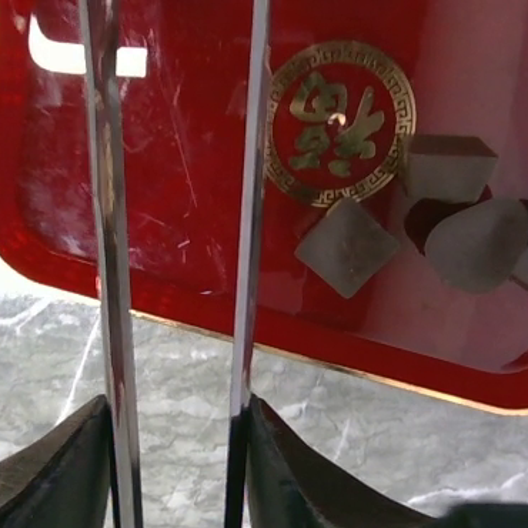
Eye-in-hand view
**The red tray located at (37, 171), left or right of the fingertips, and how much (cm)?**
5.7 centimeters to the left

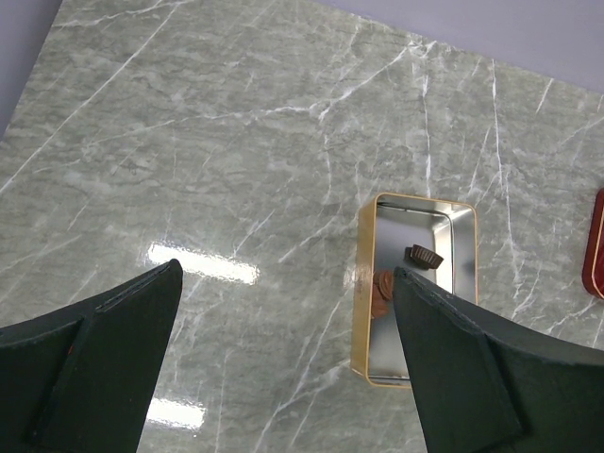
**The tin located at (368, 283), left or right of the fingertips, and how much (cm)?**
7.3 centimeters to the right

